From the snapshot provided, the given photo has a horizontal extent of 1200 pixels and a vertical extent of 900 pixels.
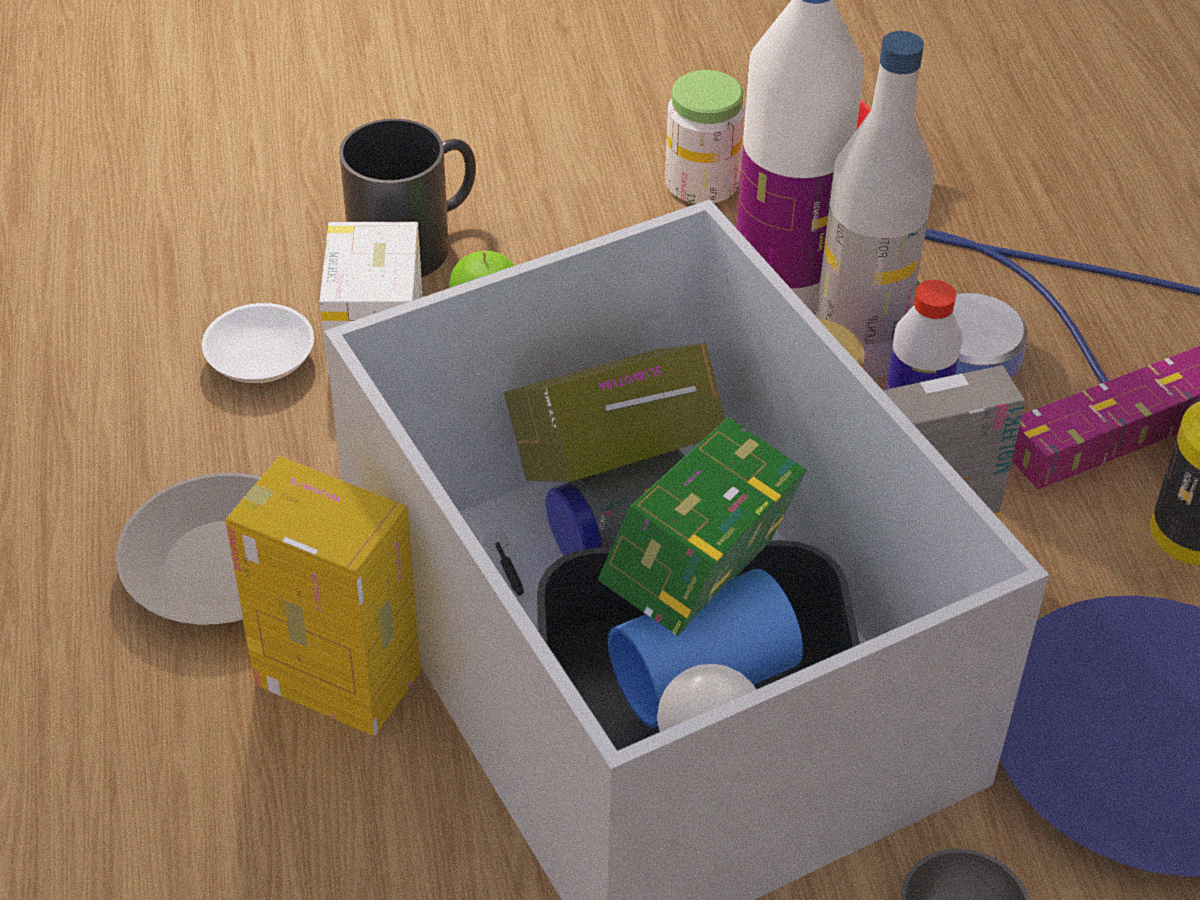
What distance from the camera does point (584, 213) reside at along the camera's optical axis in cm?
179.0

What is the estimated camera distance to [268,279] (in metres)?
1.724

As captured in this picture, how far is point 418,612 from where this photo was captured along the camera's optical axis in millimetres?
1391

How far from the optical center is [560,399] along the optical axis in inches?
54.99

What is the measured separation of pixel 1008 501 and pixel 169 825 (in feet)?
2.198

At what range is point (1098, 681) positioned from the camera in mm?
1433

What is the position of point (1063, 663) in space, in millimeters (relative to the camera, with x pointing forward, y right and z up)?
(1436, 329, -151)

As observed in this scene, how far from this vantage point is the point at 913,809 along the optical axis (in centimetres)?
134.0

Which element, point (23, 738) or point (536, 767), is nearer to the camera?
point (536, 767)

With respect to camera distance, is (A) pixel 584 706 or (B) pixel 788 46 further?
(B) pixel 788 46

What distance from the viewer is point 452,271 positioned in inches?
65.91

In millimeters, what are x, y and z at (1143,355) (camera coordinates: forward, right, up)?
(1673, 449, 78)

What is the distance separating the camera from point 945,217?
179.3 centimetres

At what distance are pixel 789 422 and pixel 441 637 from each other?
0.296 metres

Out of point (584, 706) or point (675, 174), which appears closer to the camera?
point (584, 706)

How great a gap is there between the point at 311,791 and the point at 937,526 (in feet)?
1.488

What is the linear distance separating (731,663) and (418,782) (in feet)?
0.753

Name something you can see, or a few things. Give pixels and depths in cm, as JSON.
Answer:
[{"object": "plug", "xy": [510, 571], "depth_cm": 148.7}]
